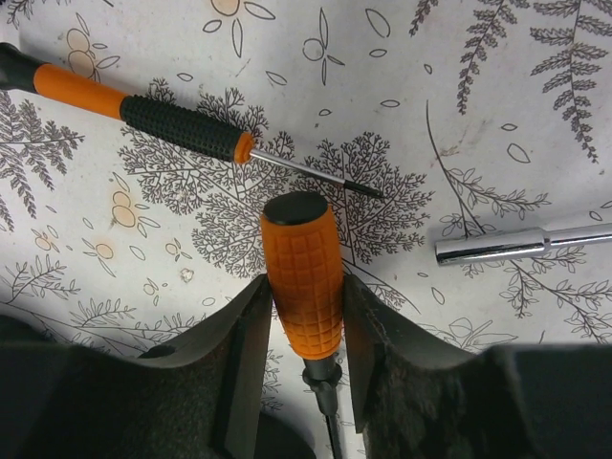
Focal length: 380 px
please estimate depth for pixel x=399, y=172
Roughly is fine.
=> 128 mm.
please estimate depth for pixel x=366, y=87
Roughly is fine.
=> 119 mm.
please estimate depth for pixel x=339, y=325
Roughly is fine.
=> 141 mm.
please estimate depth for pixel x=111, y=204
Roughly is fine.
=> 159 mm.
please estimate depth for pixel x=476, y=177
Roughly is fine.
=> 124 mm.
please estimate depth for pixel x=370, y=134
Roughly is fine.
=> 125 mm.
